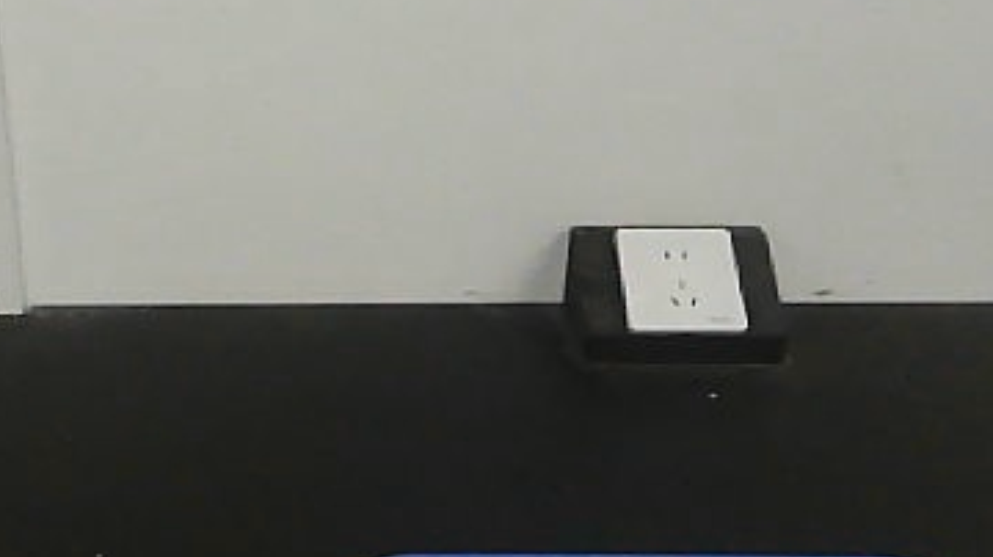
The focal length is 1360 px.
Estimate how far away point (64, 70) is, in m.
0.985
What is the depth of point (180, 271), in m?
1.057
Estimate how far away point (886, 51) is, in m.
0.995
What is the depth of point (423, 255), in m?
1.052
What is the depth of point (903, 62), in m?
0.999
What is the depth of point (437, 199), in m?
1.034
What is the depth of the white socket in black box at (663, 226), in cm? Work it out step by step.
Opposite edges: (569, 227), (757, 224)
Actual span ~ 14.3 cm
Span in the image = sqrt((757 - 569)**2 + (227 - 224)**2) = 188 px
Depth = focal length * actual span / span in the image = 1360 * 14.3 / 188 = 103.4 cm
